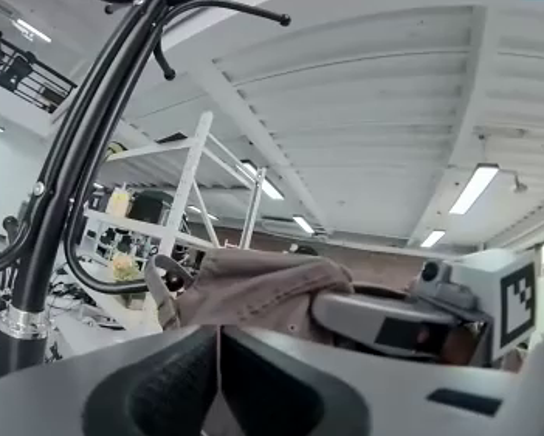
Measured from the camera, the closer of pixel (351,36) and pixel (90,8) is pixel (351,36).
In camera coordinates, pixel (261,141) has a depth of 262 cm.
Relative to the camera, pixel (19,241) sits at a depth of 12 cm.
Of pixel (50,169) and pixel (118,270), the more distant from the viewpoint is pixel (118,270).
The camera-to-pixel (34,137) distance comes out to 316 cm.
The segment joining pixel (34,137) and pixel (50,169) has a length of 583 cm.
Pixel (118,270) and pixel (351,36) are 199 cm apart.
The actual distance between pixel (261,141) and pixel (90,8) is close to 545 cm.
